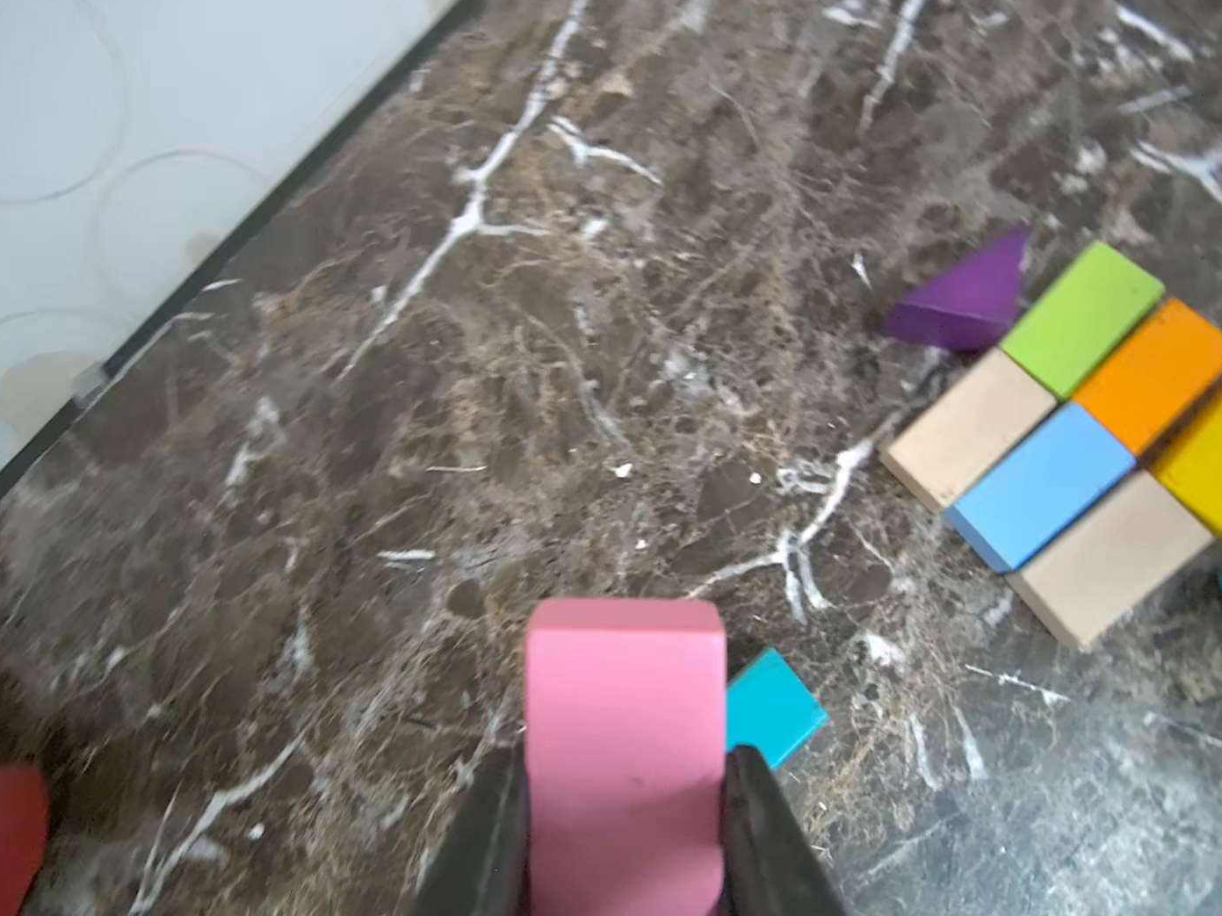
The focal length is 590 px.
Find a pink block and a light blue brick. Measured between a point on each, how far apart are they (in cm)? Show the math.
Pink block: pixel (625, 684), depth ≈ 8.5 cm
Light blue brick: pixel (1070, 458), depth ≈ 21.9 cm
Offset in the image plane ≈ 16.9 cm
Depth offset = 21.9 − 8.5 = 13.4 cm
Total distance = √(offset in the image plane² + depth offset²) = √(16.9² + 13.4²) = 21.6 cm
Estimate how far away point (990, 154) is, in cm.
26.9
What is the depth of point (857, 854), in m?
0.211
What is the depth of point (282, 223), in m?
0.322
